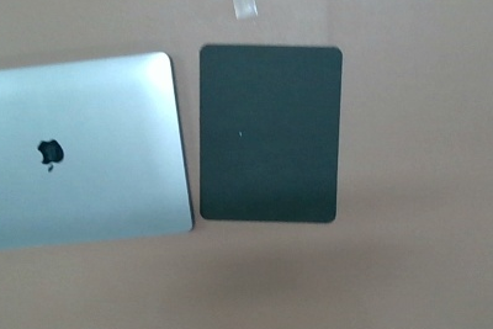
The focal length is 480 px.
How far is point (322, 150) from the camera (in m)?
0.561
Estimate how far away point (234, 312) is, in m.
0.596
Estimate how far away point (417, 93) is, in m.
0.550
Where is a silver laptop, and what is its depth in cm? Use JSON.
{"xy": [62, 153], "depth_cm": 55.8}
